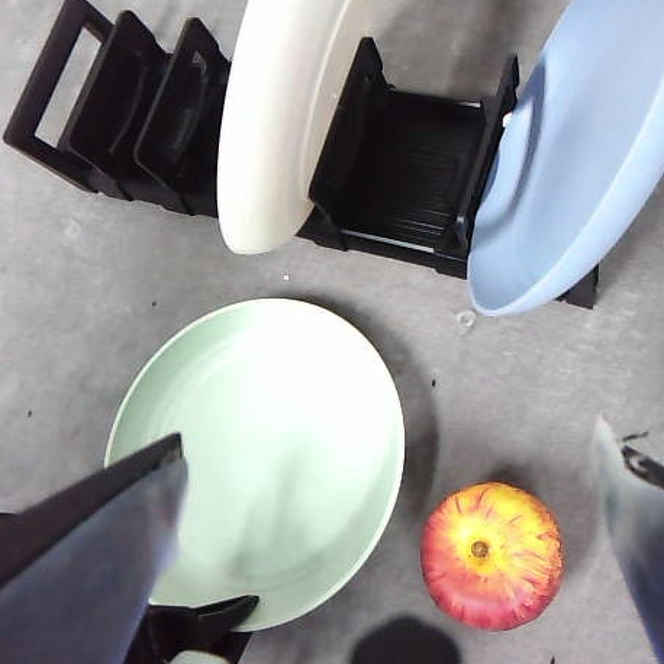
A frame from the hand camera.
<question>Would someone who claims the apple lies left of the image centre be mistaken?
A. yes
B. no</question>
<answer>A</answer>
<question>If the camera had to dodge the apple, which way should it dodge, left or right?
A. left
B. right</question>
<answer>A</answer>
